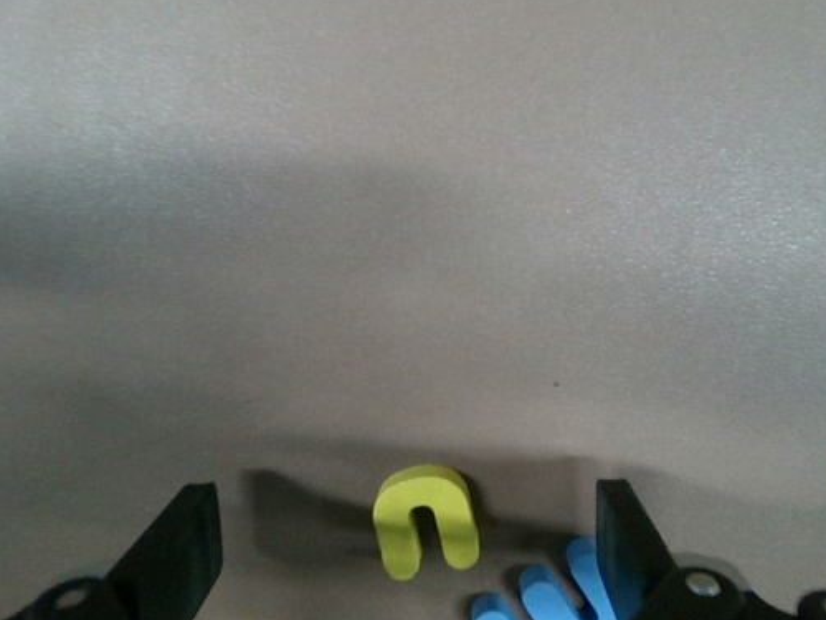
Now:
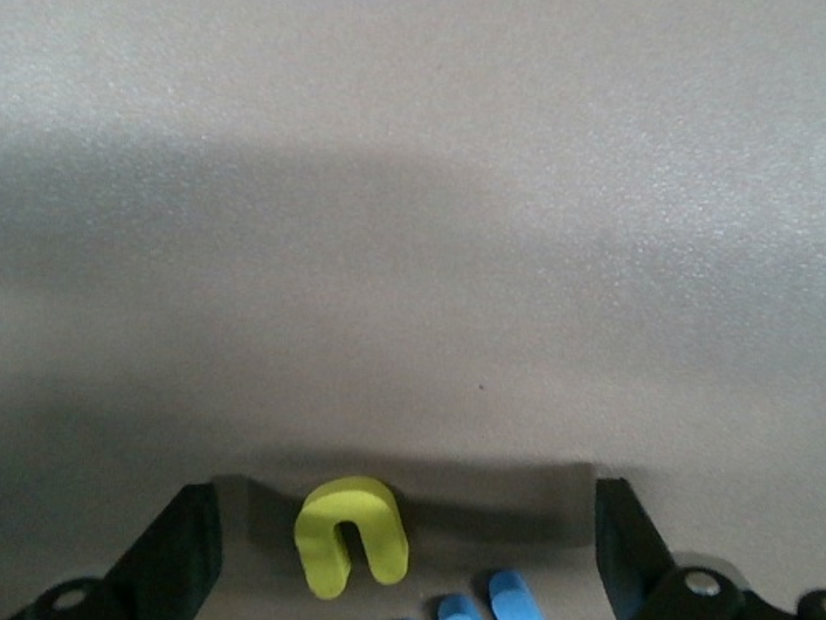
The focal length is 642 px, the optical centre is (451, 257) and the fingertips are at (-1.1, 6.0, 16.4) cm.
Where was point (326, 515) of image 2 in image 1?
[404, 499]
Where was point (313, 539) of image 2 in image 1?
[390, 522]
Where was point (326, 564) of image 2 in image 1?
[401, 547]
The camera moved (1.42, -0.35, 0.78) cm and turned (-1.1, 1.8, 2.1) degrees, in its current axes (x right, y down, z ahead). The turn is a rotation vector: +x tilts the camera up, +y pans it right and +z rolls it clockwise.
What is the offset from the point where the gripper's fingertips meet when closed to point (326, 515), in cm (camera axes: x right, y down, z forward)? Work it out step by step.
In image 1: (404, 499)
Lens distortion: small
Corrected for the turn = (404, 499) rotated by (1.1, -1.8, -2.1) degrees = (393, 488)
Parallax in x = 393 - 326 = 67 px
Pixels from centre = 393 - 451 = -58 px
Depth = (focal length × move right - pixels from centre × move ahead) / parallax = (642 × 1.42 - (-58) × 0.78) / 67 = (911.64 - (-45.24)) / 67 = 956.88 / 67 = 14.3 cm
Right of the camera = (x - centre x) × depth / focal length = (326 - 451) × 14.3 / 642 = -2.8 cm
Down from the camera = (y - centre y) × depth / focal length = (515 - 257) × 14.3 / 642 = 5.7 cm
From the fingertips = (right, down, depth) - fingertips = (-2.8, 5.7, 14.3) - (-1.1, 6.0, 16.4) = (-1.7, -0.3, -2.1) cm
Is that point where the fingertips would close? yes
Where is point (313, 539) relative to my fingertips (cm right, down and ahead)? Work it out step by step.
In image 1: (390, 522)
Lens distortion: small
Corrected for the turn = (390, 522) rotated by (1.1, -1.8, -2.1) degrees = (380, 511)
Parallax in x = 380 - 313 = 67 px
Pixels from centre = 380 - 451 = -71 px
Depth = (focal length × move right - pixels from centre × move ahead) / parallax = (642 × 1.42 - (-71) × 0.78) / 67 = (911.64 - (-55.38)) / 67 = 967.02 / 67 = 14.4 cm
Right of the camera = (x - centre x) × depth / focal length = (313 - 451) × 14.4 / 642 = -3.1 cm
Down from the camera = (y - centre y) × depth / focal length = (539 - 257) × 14.4 / 642 = 6.3 cm
From the fingertips = (right, down, depth) - fingertips = (-3.1, 6.3, 14.4) - (-1.1, 6.0, 16.4) = (-2.0, 0.3, -2.0) cm
Is that point where the fingertips would close? maybe
